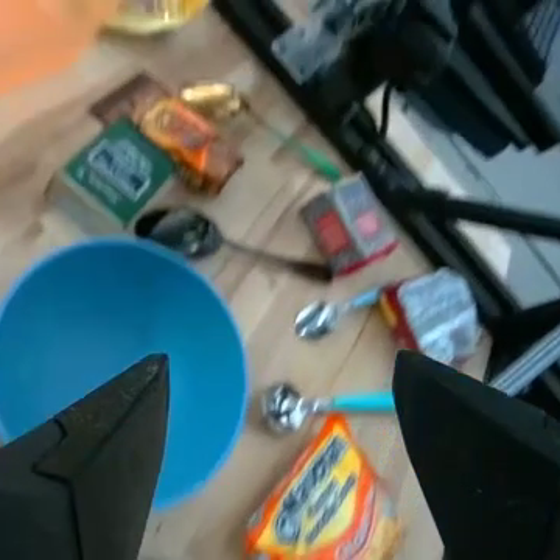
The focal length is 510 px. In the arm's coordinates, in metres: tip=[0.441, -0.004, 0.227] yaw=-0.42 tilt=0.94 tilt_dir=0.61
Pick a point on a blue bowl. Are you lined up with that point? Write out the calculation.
Blue bowl: pixel (111, 304)
Spot straight below the gripper: (20, 456)
Error right in the picture ≈ 0.036 m
Error up in the picture ≈ 0.094 m
Picture right, in the arm's axes = (cos(yaw), sin(yaw)) = (cos(-0.42), sin(-0.42)) = (0.913, -0.408)
Picture up, in the arm's axes = (-sin(yaw), cos(yaw)) = (0.408, 0.913)
Move = error right · picture right + error up · picture up = 0.036 · (0.913, -0.408) + 0.094 · (0.408, 0.913) = (0.071, 0.071) m
Target = tip + move = (0.441, -0.004) + (0.071, 0.071) = (0.512, 0.067) m
Length of the move = √(0.071² + 0.071²) = 0.100 m
Lined up (within 0.02 m)? 0.100 ≥ 0.02, so no
